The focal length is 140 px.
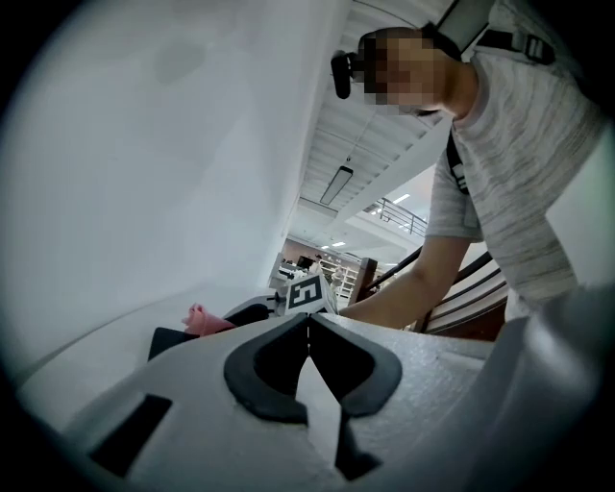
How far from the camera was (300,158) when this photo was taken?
1448mm

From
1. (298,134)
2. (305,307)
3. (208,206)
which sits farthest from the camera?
(298,134)

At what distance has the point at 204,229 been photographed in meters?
0.34

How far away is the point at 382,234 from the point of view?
4.27m

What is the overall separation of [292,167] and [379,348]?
1.46 m

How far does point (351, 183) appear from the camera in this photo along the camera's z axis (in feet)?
8.37

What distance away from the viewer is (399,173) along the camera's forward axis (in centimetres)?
169.0

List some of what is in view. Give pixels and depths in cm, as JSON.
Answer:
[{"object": "cloth", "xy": [203, 318], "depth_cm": 17.5}]

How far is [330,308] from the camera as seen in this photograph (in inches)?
7.46

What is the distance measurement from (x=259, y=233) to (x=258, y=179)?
21.13 inches

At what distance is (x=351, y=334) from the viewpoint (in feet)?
0.24

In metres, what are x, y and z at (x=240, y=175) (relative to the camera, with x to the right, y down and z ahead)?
(-0.221, -0.227, 0.422)

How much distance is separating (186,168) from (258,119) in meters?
0.28

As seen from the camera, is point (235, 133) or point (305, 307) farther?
point (235, 133)

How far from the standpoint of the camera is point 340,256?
5.84 meters

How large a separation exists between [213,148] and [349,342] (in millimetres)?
380

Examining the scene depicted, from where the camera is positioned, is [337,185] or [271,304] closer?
[271,304]

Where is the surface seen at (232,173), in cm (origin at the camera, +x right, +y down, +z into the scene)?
(-21.8, -20.4, 36.2)
